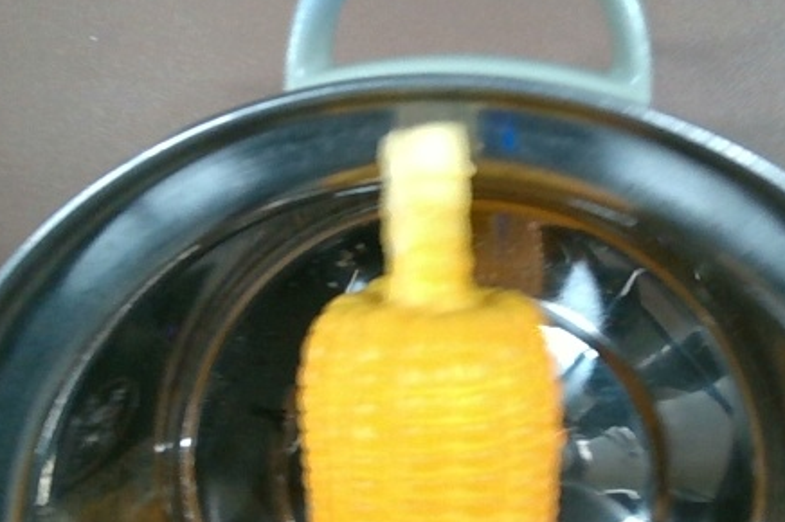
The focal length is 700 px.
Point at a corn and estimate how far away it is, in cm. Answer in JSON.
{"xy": [429, 393], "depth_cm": 13.1}
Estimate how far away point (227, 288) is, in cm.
18.5
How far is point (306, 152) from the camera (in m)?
0.144
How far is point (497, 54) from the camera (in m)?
0.246
